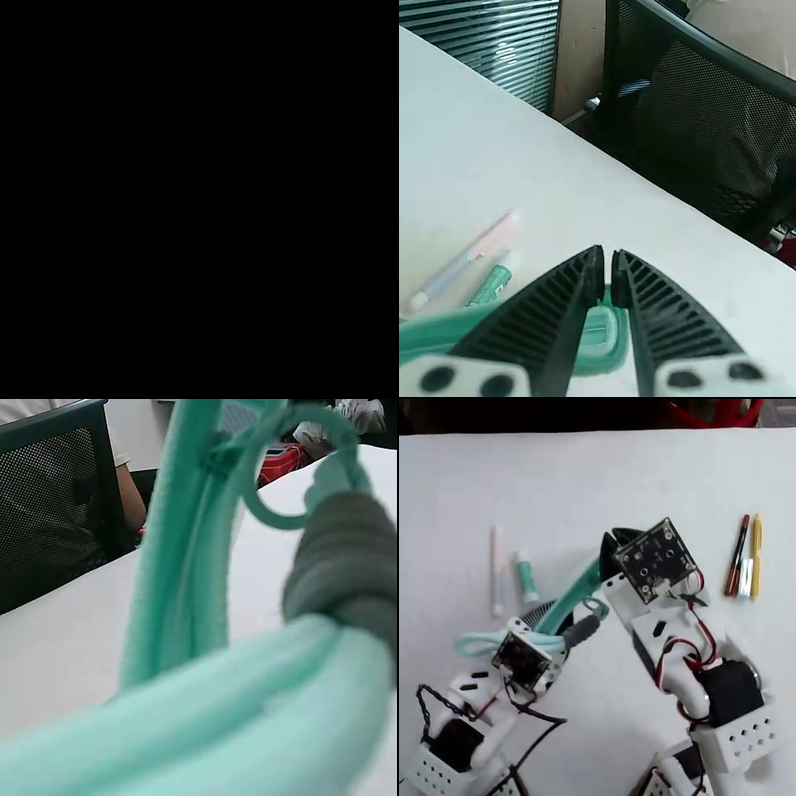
I'd like the distance from the camera to pixel (636, 232). Report lengths in cm.

The estimated depth of pixel (636, 232) from the camera is 42cm.

I'd like the distance from the camera to pixel (690, 215). Report lengths in cm.

The estimated depth of pixel (690, 215) from the camera is 46cm.

I'd like the distance from the camera to pixel (417, 234). Report lengths in cm.

The estimated depth of pixel (417, 234) from the camera is 35cm.

I'd like the distance from the camera to pixel (751, 287). Report lengths in cm.

The estimated depth of pixel (751, 287) from the camera is 41cm.

I'd like the distance from the camera to pixel (577, 35). Report lengths in cm.

The estimated depth of pixel (577, 35) from the camera is 123cm.

I'd like the distance from the camera to pixel (492, 213). Report lengths in cm.

The estimated depth of pixel (492, 213) from the camera is 38cm.

depth of pixel (641, 228)
Report lengths in cm.

Pixel (641, 228) is at a depth of 42cm.

Pixel (492, 213) and pixel (577, 35): distance, in cm?

The estimated distance from pixel (577, 35) to pixel (492, 213) is 100cm.

